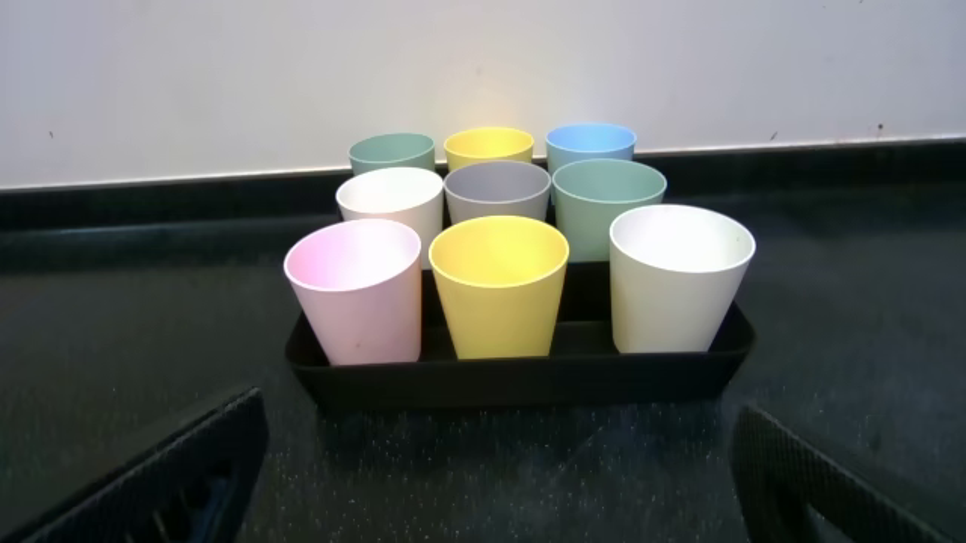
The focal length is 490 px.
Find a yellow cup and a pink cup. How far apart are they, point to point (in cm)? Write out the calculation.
Yellow cup: pixel (498, 255), depth ≈ 30.5 cm
Pink cup: pixel (353, 261), depth ≈ 31.3 cm
Difference in the image plane ≈ 9.2 cm
Depth difference = 31.3 − 30.5 = 0.8 cm
Distance = √(difference in the image plane² + depth difference²) = √(9.2² + 0.8²) = 9.2 cm
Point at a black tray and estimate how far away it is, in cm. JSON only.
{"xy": [584, 374], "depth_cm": 27.1}
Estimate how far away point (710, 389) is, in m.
0.281
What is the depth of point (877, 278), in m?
0.377
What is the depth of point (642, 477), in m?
0.247
